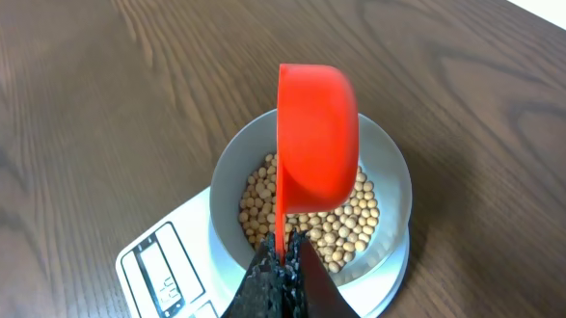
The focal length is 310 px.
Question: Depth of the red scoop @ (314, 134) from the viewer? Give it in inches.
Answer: 3.9 inches

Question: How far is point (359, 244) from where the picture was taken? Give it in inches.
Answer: 8.1 inches

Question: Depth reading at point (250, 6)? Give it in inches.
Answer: 15.6 inches

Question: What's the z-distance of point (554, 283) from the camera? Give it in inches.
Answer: 8.7 inches

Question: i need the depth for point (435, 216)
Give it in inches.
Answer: 9.9 inches

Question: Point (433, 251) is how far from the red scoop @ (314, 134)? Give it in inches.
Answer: 7.6 inches

